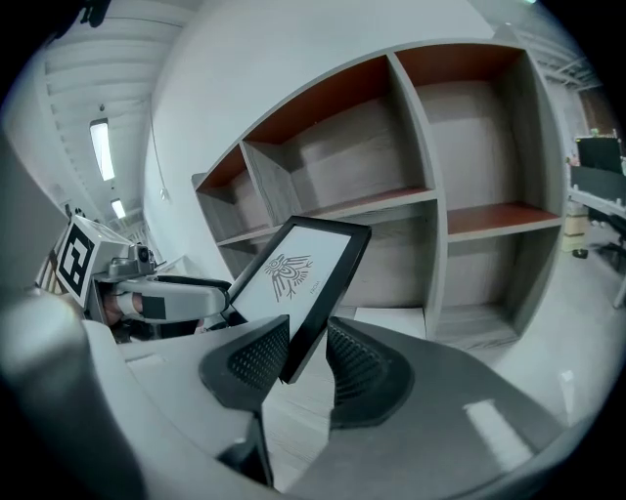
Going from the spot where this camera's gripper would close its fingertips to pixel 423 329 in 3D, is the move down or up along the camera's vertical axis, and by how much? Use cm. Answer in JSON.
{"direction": "down", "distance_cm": 15.6}

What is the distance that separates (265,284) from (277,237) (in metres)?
0.058

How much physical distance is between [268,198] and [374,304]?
42.3 centimetres

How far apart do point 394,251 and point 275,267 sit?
0.305m

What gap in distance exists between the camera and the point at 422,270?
0.319m

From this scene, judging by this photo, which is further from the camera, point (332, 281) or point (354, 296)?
point (354, 296)

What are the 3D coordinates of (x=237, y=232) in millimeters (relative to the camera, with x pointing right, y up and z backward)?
(-291, 53, -542)

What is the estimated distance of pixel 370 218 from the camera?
0.320 m

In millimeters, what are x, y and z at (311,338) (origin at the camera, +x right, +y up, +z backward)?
(0, -76, -109)

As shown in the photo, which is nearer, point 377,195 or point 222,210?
point 377,195

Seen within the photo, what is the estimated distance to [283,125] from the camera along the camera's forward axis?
0.853 ft

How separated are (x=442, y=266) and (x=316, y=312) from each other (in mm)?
212

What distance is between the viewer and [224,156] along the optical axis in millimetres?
294

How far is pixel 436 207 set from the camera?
166 millimetres

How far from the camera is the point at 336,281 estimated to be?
0.124m

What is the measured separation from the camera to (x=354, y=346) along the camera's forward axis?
0.071 m

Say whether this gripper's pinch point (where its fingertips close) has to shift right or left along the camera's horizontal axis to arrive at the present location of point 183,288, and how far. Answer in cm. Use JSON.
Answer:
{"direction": "left", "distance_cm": 9.7}

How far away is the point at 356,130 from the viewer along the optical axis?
0.862ft

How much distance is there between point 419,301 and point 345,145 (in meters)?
0.447

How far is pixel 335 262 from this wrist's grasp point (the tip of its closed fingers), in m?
0.055

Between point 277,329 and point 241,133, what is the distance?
21.88 inches

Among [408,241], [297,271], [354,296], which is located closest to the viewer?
[297,271]

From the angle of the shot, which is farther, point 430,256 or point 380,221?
point 380,221

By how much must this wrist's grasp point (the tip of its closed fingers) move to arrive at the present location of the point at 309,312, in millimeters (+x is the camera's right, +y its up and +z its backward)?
(5, -3, -11)

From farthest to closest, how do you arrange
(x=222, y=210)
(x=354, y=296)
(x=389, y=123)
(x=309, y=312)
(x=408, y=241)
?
(x=222, y=210), (x=354, y=296), (x=408, y=241), (x=389, y=123), (x=309, y=312)

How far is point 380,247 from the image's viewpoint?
0.350 meters

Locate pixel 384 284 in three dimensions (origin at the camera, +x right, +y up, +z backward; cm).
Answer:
(20.6, -10.8, -38.3)
